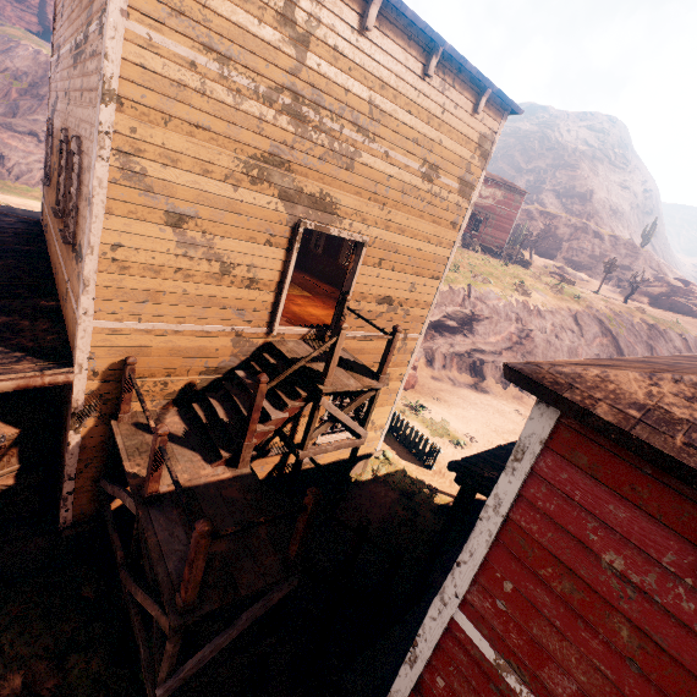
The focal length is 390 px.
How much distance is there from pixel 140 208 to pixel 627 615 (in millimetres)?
6862

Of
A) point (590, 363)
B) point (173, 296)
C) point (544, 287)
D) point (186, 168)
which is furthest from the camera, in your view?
point (544, 287)

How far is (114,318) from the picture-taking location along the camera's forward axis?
245 inches

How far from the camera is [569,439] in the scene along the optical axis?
2.61m

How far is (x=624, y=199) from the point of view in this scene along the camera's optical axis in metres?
64.2

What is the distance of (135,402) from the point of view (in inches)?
279

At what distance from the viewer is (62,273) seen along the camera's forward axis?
7.89 meters

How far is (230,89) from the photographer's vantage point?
5.70 m

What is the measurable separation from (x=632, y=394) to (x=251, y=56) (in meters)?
6.46

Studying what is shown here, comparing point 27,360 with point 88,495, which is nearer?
point 27,360

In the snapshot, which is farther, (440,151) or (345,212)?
(440,151)

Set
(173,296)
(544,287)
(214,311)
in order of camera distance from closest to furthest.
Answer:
1. (173,296)
2. (214,311)
3. (544,287)

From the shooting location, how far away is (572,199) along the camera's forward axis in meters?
60.7

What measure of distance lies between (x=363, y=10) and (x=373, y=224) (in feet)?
11.7

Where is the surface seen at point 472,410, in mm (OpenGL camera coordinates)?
(6482, -3184, -20274)

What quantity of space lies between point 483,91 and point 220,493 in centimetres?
954

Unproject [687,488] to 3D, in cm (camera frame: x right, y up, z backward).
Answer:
(189, -78, -214)

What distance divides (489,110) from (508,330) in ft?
62.6

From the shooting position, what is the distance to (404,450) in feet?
48.6

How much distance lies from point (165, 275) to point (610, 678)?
683cm

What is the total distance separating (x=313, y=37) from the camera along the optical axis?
6.01 m

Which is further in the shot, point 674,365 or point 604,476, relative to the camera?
point 674,365

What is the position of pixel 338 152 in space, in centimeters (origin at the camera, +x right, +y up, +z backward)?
(-19, 363, -711)
